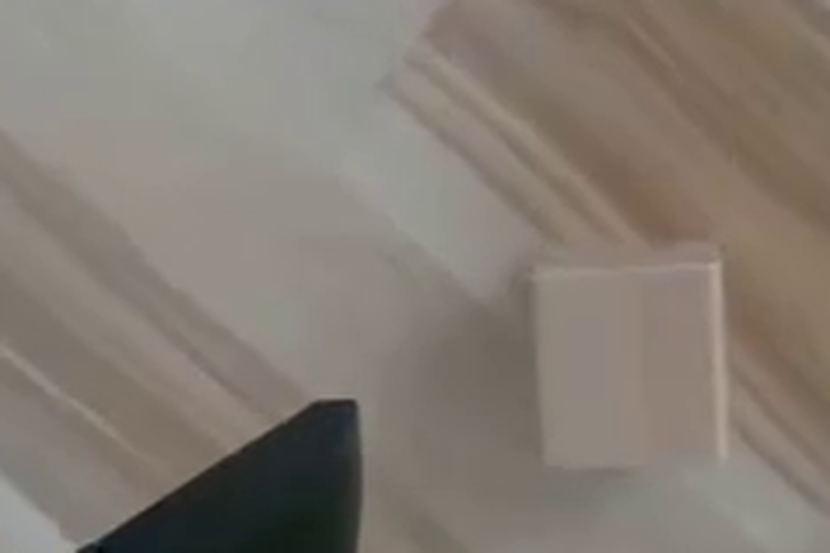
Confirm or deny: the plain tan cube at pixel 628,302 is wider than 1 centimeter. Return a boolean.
True
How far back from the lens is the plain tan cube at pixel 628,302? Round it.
It's about 17 centimeters away.
